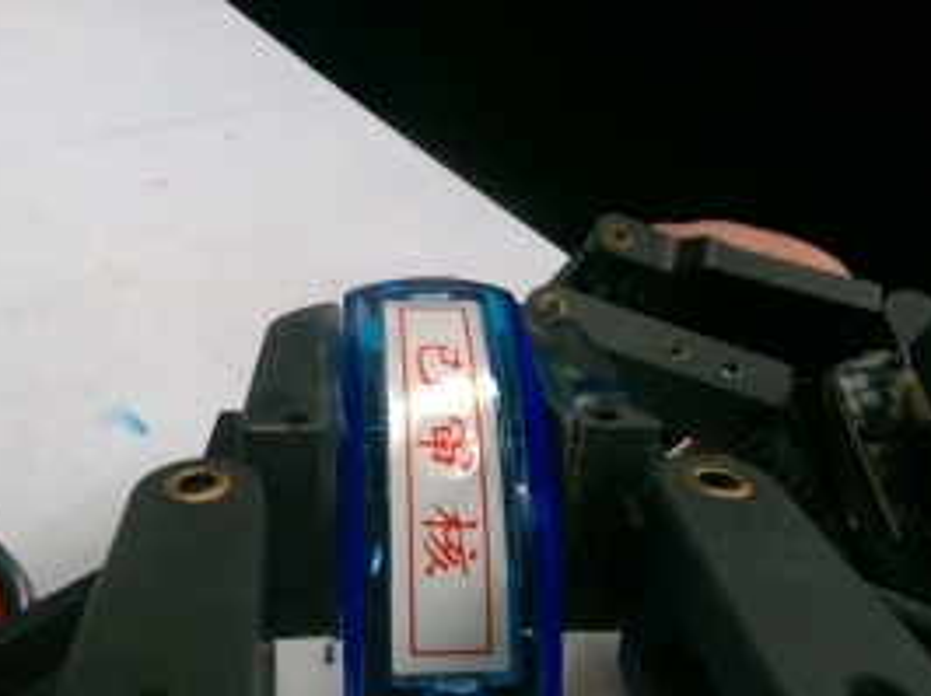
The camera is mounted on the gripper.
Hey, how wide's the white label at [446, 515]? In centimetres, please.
Just about 1.3 cm.
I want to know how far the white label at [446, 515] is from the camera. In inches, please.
Maybe 3.4 in.
